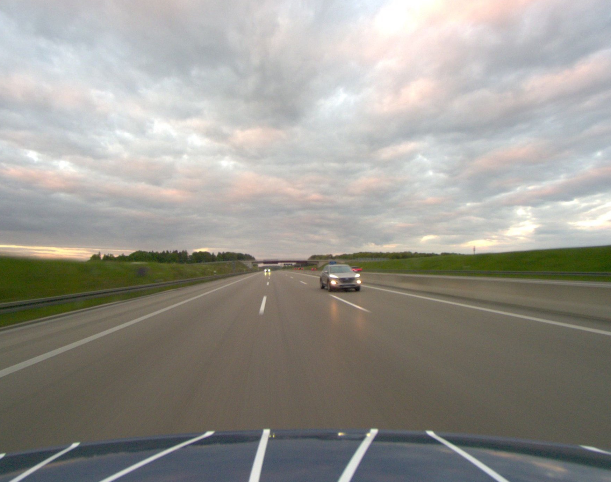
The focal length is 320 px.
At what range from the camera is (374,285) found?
79.4 ft

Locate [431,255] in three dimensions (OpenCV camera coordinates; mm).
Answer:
(25845, 3476, 71115)

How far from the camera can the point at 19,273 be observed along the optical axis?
12.7 meters

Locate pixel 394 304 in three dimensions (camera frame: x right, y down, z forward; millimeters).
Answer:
(3508, 2616, 13298)

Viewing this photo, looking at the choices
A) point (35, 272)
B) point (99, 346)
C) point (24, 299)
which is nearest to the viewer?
point (99, 346)

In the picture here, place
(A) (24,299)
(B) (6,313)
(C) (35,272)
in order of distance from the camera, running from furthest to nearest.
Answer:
(C) (35,272), (A) (24,299), (B) (6,313)

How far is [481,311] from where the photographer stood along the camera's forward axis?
434 inches

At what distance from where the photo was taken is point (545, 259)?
133 feet

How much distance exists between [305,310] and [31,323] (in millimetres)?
9264

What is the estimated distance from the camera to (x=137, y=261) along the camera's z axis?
95.2 feet

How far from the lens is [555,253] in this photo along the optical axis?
40325mm

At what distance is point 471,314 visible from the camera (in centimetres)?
1031

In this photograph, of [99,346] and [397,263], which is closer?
[99,346]

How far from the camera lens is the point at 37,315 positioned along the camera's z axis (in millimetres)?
10386

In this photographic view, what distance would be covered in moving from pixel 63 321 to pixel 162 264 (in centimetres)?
2635

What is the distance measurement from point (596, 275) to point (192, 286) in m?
36.7

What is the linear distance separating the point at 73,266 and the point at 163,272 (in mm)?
13430

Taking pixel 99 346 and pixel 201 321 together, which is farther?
pixel 201 321

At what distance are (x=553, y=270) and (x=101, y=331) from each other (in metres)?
42.2

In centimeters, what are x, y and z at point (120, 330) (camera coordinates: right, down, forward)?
(-528, 254, 828)

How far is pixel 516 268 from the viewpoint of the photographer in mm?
42577

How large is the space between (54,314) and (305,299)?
10.5m

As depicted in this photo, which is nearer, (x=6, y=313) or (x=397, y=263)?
(x=6, y=313)
